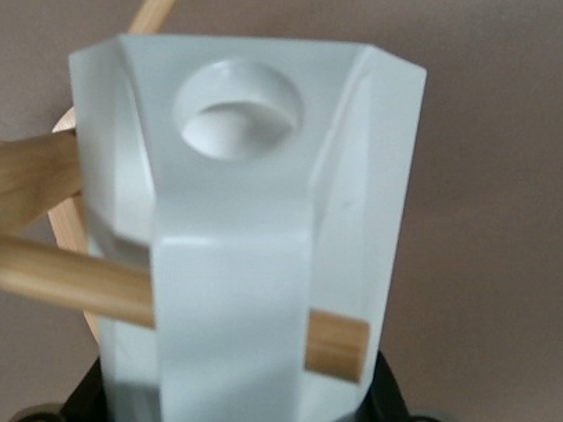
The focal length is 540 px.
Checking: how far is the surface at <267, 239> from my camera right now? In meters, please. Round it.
Approximately 0.09 m
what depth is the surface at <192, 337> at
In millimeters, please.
Approximately 100 mm
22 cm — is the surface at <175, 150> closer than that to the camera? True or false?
True
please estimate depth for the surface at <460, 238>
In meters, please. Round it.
Approximately 0.39 m
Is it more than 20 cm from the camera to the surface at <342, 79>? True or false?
False
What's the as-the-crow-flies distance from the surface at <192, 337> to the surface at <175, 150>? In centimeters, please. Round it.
Approximately 4 cm
